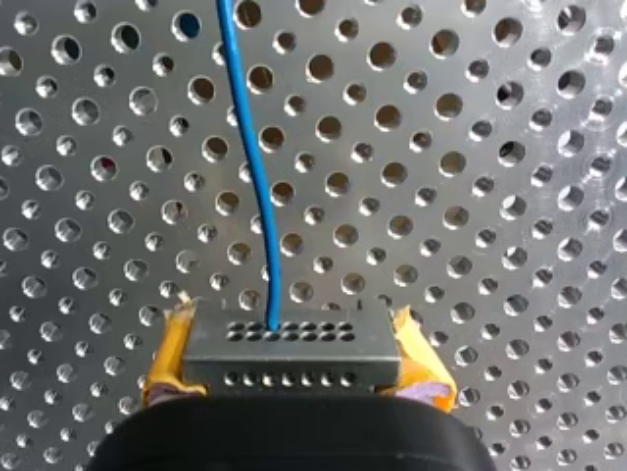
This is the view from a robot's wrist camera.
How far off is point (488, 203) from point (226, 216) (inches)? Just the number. 3.7
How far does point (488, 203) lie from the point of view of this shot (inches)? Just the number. 8.5
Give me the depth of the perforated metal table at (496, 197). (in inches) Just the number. 8.5
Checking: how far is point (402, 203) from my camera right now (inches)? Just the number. 8.5
